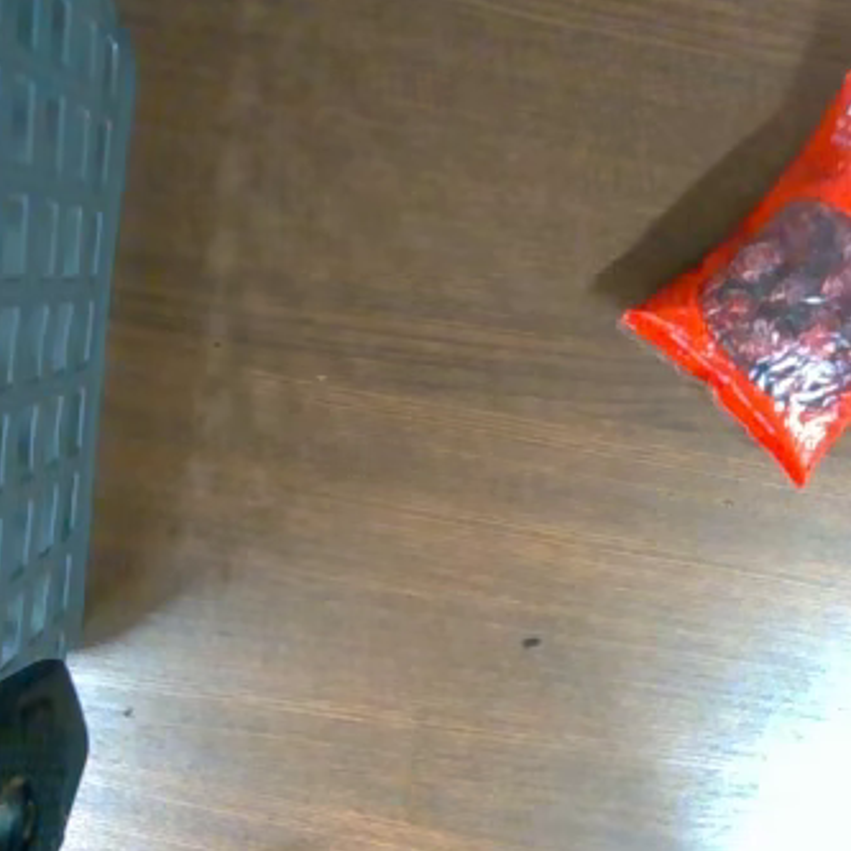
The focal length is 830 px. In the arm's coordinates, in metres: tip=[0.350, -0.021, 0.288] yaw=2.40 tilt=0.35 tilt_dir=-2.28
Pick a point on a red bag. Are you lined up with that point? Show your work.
Red bag: at (839, 251)
Spot straight below the gripper: (501, 411)
Offset right in the image ≈ 0.142 m
Offset up in the image ≈ 0.073 m
Image right, in the arm's axes = (cos(yaw), sin(yaw)) = (cos(2.40), sin(2.40)) = (-0.737, 0.675)
Image up, in the arm's axes = (-sin(yaw), cos(yaw)) = (-0.675, -0.737)
Move = offset right * image right + offset up * image up = 0.142 * (-0.737, 0.675) + 0.073 * (-0.675, -0.737) = (-0.154, 0.042) m
Goal = tip + move = (0.350, -0.021) + (-0.154, 0.042) = (0.196, 0.021) m
Distance to move = sqrt((-0.154)^2 + 0.042^2) = 0.160 m
Lined up (within 0.02 m)? 0.160 >= 0.02, so no
